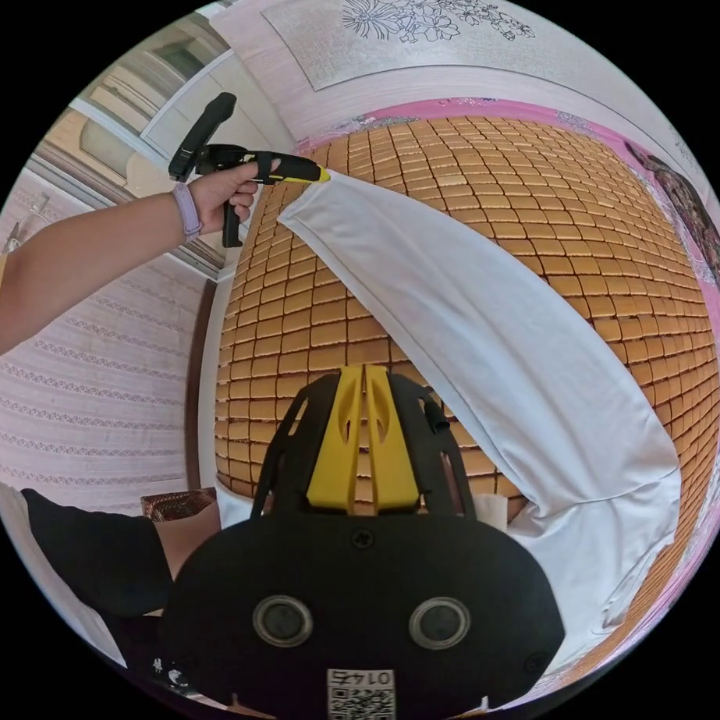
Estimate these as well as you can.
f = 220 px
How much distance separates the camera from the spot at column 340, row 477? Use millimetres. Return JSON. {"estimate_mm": 63}
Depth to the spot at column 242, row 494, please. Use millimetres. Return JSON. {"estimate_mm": 196}
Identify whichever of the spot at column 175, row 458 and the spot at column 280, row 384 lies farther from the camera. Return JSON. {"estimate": "spot at column 175, row 458"}
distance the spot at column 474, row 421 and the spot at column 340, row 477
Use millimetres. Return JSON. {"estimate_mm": 124}
